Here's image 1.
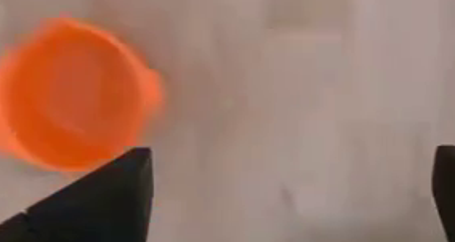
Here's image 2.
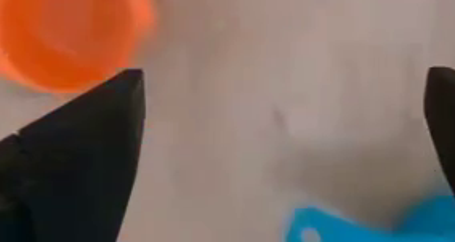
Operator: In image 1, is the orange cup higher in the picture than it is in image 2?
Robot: no
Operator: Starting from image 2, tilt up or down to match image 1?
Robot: up
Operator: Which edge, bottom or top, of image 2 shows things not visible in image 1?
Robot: bottom
